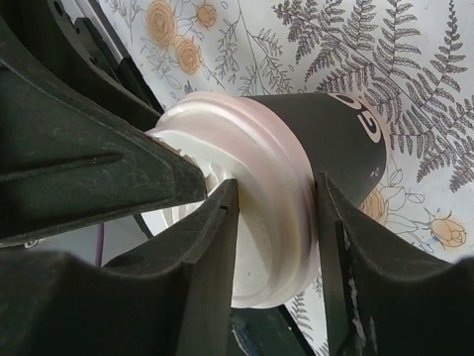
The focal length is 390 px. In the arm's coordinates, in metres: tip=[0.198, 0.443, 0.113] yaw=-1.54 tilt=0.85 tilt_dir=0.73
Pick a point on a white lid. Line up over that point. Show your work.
White lid: pixel (231, 136)
Where the gripper would land: (323, 163)
Gap right in the image ≈ -0.011 m
Gap up in the image ≈ 0.020 m
Image right, in the arm's axes = (cos(yaw), sin(yaw)) = (cos(-1.54), sin(-1.54)) = (0.031, -1.000)
Image up, in the arm's axes = (-sin(yaw), cos(yaw)) = (1.000, 0.031)
Move = gap right × image right + gap up × image up = -0.011 × (0.031, -1.000) + 0.020 × (1.000, 0.031) = (0.020, 0.012) m
New position = tip + move = (0.198, 0.443) + (0.020, 0.012) = (0.218, 0.455) m
Distance to move = √(0.020² + 0.012²) = 0.023 m
Already lined up (within 0.02 m)? 0.023 ≥ 0.02, so no
